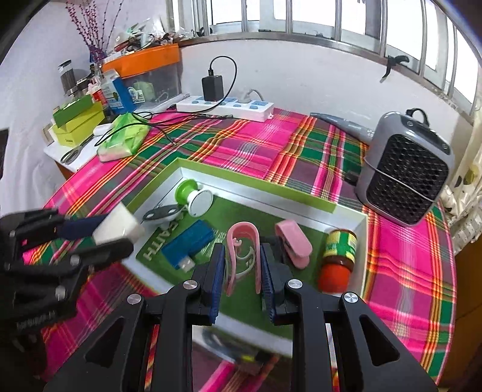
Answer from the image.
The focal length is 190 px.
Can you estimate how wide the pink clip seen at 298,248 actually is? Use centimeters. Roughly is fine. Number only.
2
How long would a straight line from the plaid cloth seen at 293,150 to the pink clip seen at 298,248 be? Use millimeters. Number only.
199
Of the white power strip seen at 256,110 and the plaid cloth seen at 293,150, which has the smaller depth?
plaid cloth
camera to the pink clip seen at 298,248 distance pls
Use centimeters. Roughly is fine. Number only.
15
